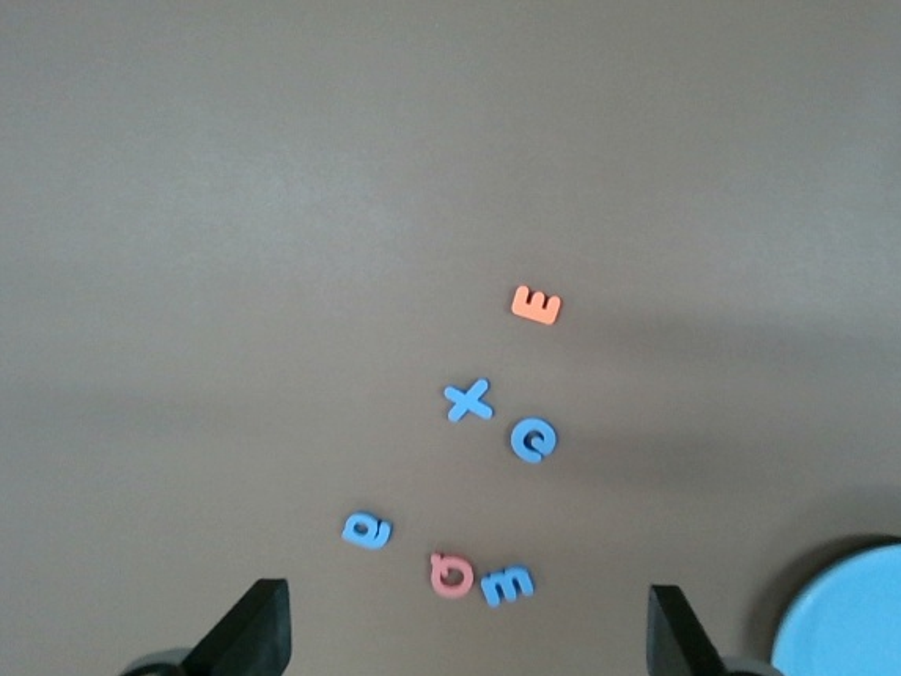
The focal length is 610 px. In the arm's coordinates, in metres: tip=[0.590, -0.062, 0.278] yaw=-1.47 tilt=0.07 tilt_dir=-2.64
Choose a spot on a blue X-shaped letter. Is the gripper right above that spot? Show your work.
Blue X-shaped letter: at (466, 401)
Spot straight below the gripper: (483, 410)
Offset right in the image ≈ -0.011 m
Offset up in the image ≈ 0.006 m
Image right, in the arm's axes = (cos(yaw), sin(yaw)) = (cos(-1.47), sin(-1.47)) = (0.101, -0.995)
Image up, in the arm's axes = (-sin(yaw), cos(yaw)) = (0.995, 0.101)
Move = offset right × image right + offset up × image up = -0.011 × (0.101, -0.995) + 0.006 × (0.995, 0.101) = (0.005, 0.012) m
New position = tip + move = (0.590, -0.062) + (0.005, 0.012) = (0.595, -0.050) m
Length of the move = √(0.005² + 0.012²) = 0.013 m
Lined up (within 0.02 m)? 0.013 < 0.02, so yes
